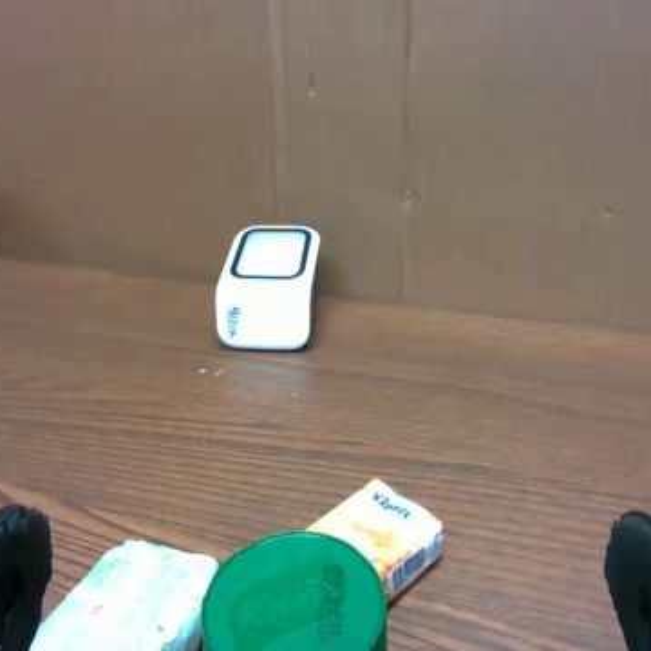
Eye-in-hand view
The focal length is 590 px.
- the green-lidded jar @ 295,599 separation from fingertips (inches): 5.0
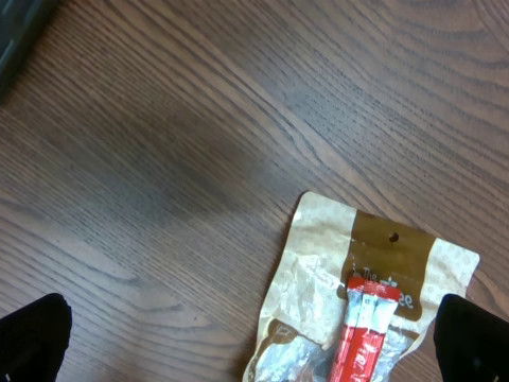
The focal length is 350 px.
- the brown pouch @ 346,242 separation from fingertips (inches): 6.7
